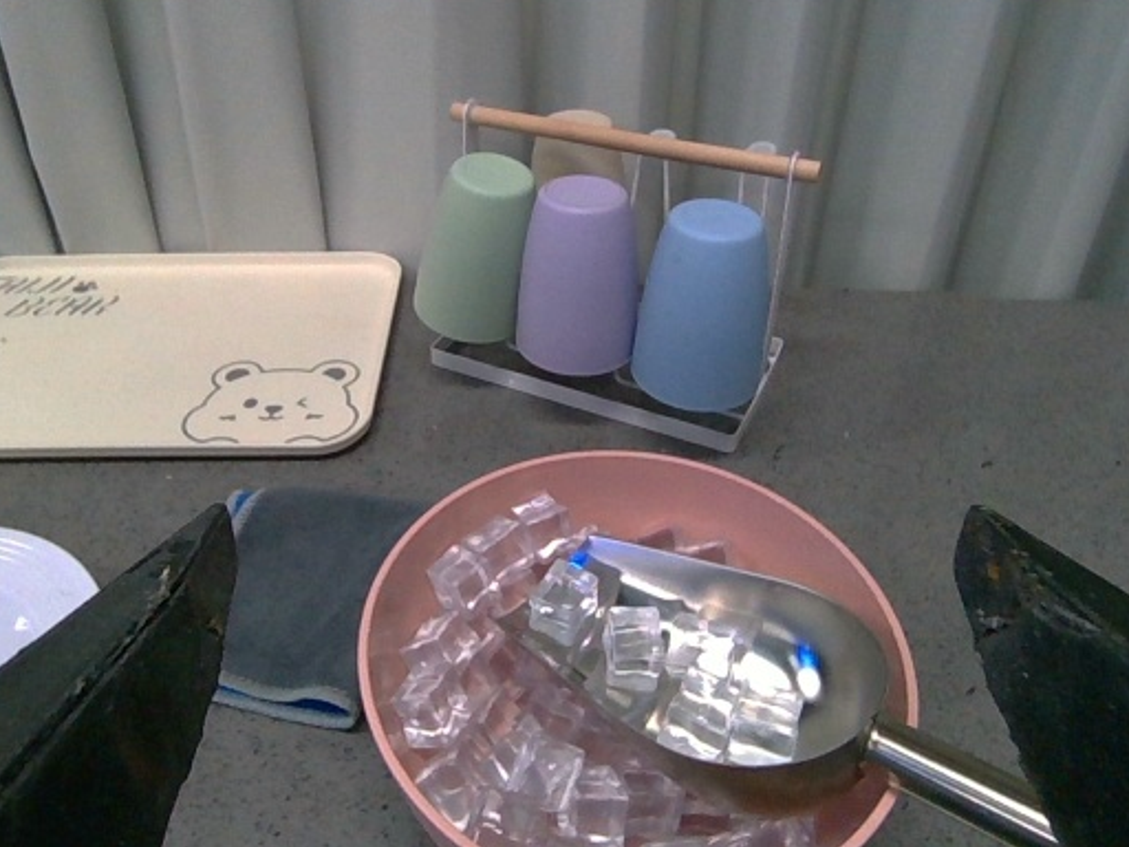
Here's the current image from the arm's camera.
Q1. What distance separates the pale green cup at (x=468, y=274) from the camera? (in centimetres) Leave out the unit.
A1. 55.9

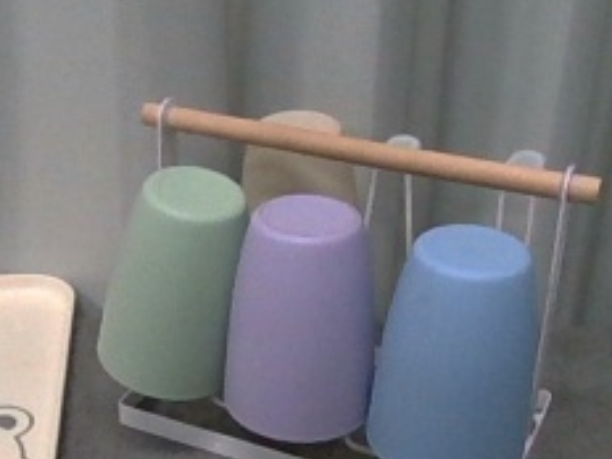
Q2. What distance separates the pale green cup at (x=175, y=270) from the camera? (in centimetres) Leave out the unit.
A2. 52.7

